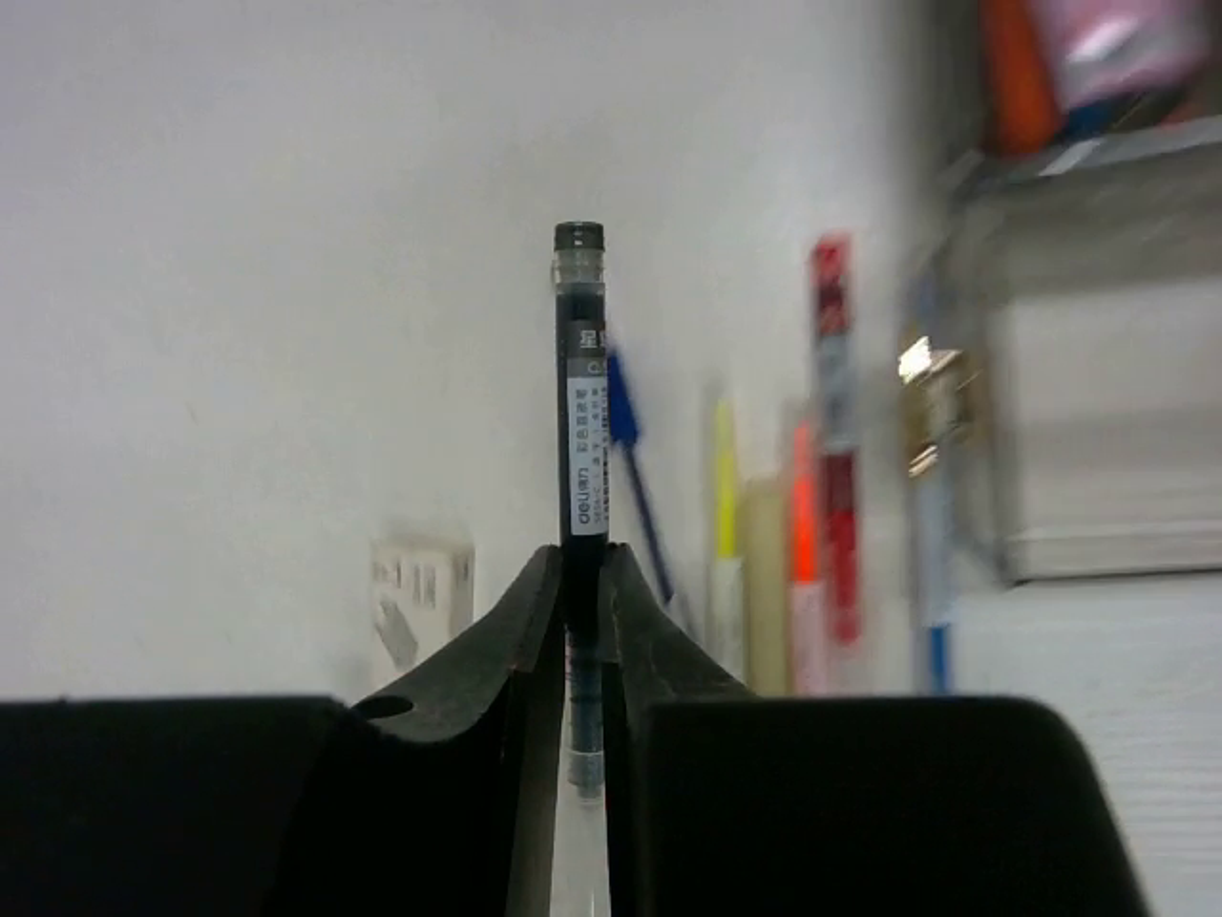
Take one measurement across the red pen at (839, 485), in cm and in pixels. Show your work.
Real size ≈ 11.4 cm
Opposite edges: (829, 236), (846, 644)
Size in the image = √((846 − 829)² + (644 − 236)²) = 408 px
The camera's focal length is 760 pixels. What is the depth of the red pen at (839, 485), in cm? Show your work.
Depth = focal length × real size ÷ size in the image = 760 × 11.4 ÷ 408 = 21.2 cm
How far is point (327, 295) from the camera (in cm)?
25.4
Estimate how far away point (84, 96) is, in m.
0.279
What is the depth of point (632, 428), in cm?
22.5
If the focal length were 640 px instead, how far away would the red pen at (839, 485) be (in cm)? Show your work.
Depth = focal length × real size ÷ size in the image = 640 × 11.4 ÷ 408 = 17.9 cm
